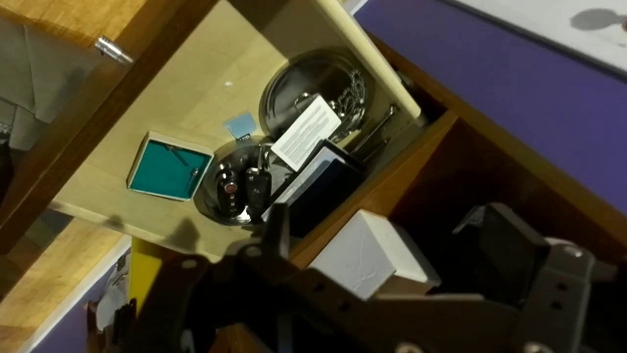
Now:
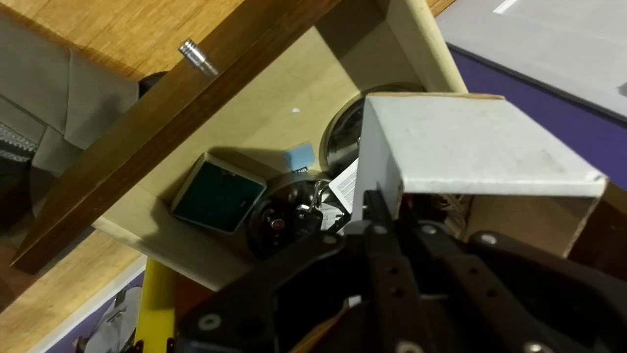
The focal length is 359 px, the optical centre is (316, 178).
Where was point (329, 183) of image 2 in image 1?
[271, 147]
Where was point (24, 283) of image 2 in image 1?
[30, 258]
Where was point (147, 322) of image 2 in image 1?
[137, 283]
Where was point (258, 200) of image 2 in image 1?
[208, 168]
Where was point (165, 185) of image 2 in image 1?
[119, 164]
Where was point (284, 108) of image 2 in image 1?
[217, 82]
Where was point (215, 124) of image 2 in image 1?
[153, 104]
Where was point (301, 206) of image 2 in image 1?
[250, 169]
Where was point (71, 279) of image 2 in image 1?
[72, 250]
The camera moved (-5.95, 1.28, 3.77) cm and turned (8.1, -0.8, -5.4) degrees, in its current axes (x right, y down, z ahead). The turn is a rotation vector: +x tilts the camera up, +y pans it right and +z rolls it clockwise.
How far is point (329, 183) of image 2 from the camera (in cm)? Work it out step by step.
In image 1: (271, 147)
Lens distortion: small
Without the rotation = (271, 147) rotated by (-8.1, 0.8, 5.4) degrees = (277, 194)
Parallax in x = 277 − 329 = -52 px
Pixels from centre = 277 − 316 = -39 px
Depth = (focal length × move right − pixels from centre × move ahead) / parallax = (359 × (-5.95) − (-39) × 3.77) / (-52) = (-2136.05 − (-147.03)) / (-52) = -1989.02 / (-52) = 38.3 cm
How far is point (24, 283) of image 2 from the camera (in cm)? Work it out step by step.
In image 1: (30, 258)
Lens distortion: small
Without the rotation = (30, 258) rotated by (-8.1, 0.8, 5.4) degrees = (19, 284)
Parallax in x = 19 − 24 = -5 px, too small to triangulate
Depth by eye ≈ 149.5 cm
